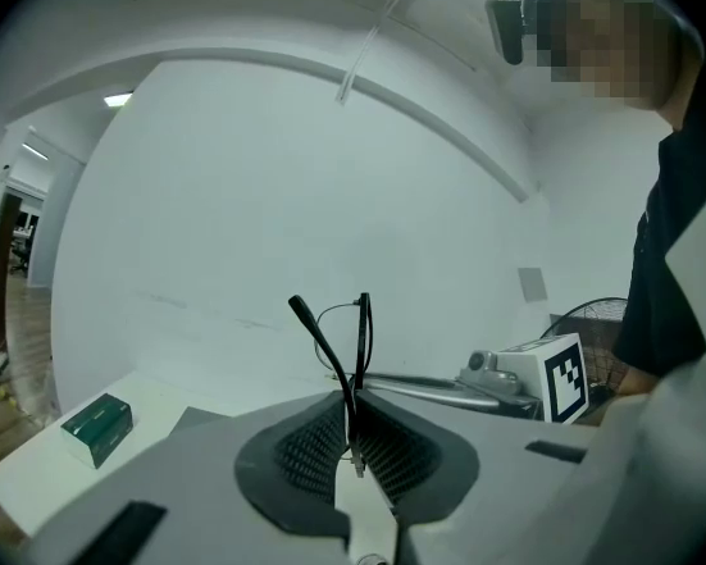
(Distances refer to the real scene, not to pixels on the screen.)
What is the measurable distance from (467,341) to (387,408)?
0.932m

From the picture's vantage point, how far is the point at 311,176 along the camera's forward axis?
634 millimetres

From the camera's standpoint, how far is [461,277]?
0.819 m

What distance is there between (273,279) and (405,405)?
22.80 inches

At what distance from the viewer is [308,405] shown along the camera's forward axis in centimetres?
8.6

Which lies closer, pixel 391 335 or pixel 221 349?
pixel 221 349

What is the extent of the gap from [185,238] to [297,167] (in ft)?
1.481

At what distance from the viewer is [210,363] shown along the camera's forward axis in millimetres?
509

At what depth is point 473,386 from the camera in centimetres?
14.2

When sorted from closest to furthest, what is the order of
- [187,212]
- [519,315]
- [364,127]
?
[187,212] → [364,127] → [519,315]

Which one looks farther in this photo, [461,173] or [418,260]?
[461,173]

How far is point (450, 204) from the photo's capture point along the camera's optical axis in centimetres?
81.7

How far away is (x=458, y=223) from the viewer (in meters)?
0.826

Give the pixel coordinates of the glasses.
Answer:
(347, 355)

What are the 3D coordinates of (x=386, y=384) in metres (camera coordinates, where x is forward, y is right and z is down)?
(0.126, 0.024, 0.073)

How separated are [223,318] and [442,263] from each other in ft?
2.795

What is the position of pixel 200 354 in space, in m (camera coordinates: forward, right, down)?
(0.502, -0.496, 0.228)

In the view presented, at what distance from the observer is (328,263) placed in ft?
2.102
